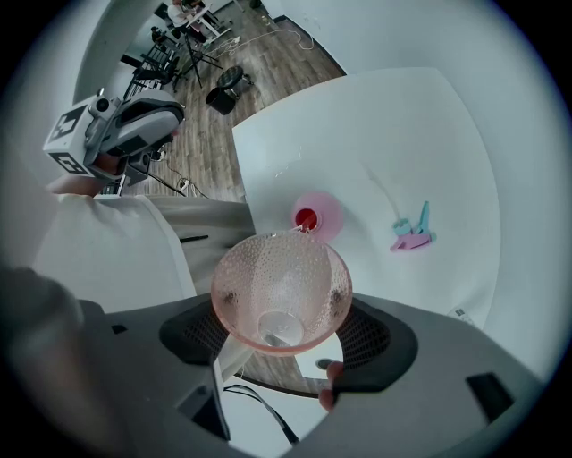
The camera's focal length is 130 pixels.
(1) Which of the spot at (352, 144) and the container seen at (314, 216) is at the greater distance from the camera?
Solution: The spot at (352, 144) is the farther one.
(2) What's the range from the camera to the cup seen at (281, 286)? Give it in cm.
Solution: About 10.1cm.
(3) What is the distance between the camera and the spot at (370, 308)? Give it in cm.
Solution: 5.3cm, roughly.
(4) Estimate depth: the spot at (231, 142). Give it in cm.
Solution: About 124.7cm from the camera.
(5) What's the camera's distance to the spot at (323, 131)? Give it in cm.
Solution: Roughly 23.6cm.
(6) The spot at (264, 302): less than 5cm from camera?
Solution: No
